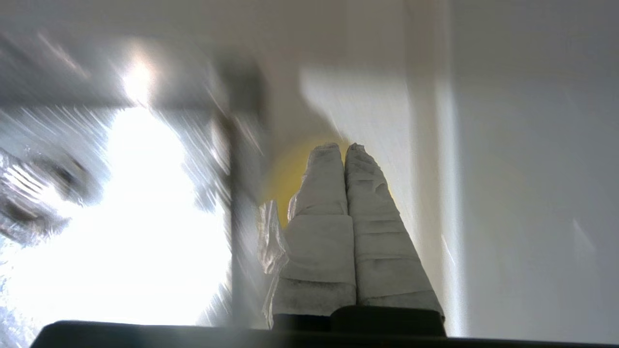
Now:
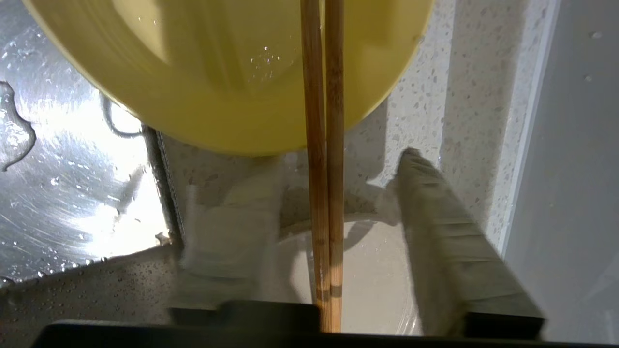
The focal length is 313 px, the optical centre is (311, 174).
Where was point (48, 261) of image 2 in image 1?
out of view
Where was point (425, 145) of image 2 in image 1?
hidden
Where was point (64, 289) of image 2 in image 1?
out of view
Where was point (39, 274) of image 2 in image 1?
out of view
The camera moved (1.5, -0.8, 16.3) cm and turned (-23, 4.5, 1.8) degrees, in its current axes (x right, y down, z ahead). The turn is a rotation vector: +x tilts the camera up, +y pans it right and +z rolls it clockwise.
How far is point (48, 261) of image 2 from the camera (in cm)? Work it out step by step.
Same point in image 1: out of view, so can't triangulate
Depth ≈ 31.3 cm
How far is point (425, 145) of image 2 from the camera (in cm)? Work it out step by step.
Same point in image 1: hidden, so can't triangulate
Depth ≈ 19.6 cm
